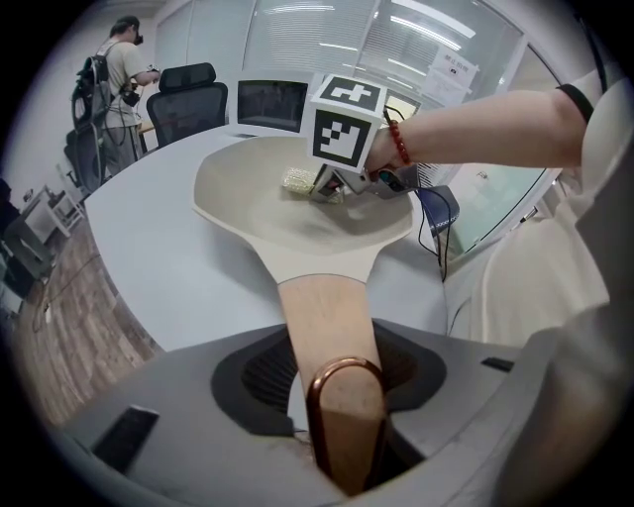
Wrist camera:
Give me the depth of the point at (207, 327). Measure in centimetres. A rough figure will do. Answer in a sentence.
It's 12 cm away.

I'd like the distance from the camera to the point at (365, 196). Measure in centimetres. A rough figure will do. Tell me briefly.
About 27 cm.

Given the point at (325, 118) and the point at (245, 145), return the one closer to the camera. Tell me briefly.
Going with the point at (325, 118).

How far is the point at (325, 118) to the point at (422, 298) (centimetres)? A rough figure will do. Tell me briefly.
27 cm or so.

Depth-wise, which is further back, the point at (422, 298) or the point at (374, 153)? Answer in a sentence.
It would be the point at (422, 298).

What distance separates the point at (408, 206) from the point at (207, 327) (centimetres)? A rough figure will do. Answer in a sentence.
The distance is about 30 cm.

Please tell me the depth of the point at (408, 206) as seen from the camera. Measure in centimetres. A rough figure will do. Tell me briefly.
20 cm from the camera.

